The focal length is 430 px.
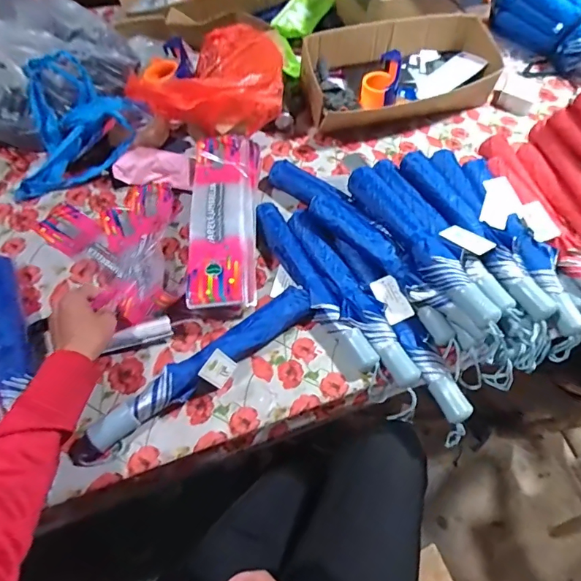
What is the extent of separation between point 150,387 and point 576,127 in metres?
0.787

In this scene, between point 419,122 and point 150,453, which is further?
point 419,122

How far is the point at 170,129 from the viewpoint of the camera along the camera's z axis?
0.858 m

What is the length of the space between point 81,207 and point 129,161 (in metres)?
0.122

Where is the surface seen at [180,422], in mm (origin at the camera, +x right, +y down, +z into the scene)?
(-146, 177, 599)

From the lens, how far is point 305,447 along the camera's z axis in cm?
78.9

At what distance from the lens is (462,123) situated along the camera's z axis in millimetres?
925

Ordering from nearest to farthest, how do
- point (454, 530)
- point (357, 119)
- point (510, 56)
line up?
point (357, 119) → point (510, 56) → point (454, 530)

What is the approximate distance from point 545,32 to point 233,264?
97.6 cm

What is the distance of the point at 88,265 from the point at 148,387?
268 millimetres

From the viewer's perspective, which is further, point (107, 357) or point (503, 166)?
point (503, 166)

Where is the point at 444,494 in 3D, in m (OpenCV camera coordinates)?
(0.448, 0.589, 1.249)

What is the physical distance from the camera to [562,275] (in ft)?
2.187

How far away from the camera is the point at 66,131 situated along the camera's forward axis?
811 mm

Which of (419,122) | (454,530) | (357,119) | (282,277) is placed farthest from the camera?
(454,530)

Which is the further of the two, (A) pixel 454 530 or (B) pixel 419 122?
(A) pixel 454 530

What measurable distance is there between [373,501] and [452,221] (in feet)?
1.390

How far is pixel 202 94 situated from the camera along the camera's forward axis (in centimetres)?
75.3

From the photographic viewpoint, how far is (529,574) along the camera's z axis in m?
1.103

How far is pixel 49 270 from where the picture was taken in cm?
72.5

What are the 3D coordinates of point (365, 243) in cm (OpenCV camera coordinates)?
(11.7, -7.3, 66.5)

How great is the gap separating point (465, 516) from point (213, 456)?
37.01 inches

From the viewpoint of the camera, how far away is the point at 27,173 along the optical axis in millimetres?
818
